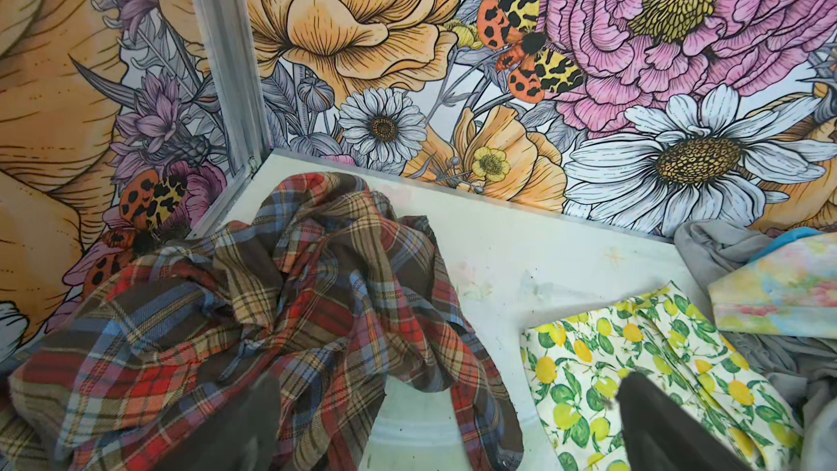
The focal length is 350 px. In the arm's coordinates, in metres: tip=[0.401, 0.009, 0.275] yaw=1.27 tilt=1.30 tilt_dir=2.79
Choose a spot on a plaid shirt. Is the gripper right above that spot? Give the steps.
Plaid shirt: at (267, 327)
Where the gripper would land: below the image
Offset right in the image ≈ -0.101 m
Offset up in the image ≈ 0.089 m
Image right, in the arm's axes = (cos(yaw), sin(yaw)) = (cos(1.27), sin(1.27)) = (0.296, 0.955)
Image up, in the arm's axes = (-sin(yaw), cos(yaw)) = (-0.955, 0.296)
Move = offset right × image right + offset up × image up = -0.101 × (0.296, 0.955) + 0.089 × (-0.955, 0.296) = (-0.115, -0.070) m
Target = tip + move = (0.401, 0.009) + (-0.115, -0.070) = (0.286, -0.061) m
Length of the move = √((-0.115)² + (-0.070)²) = 0.135 m
Lined up (within 0.02 m)? 0.135 ≥ 0.02, so no
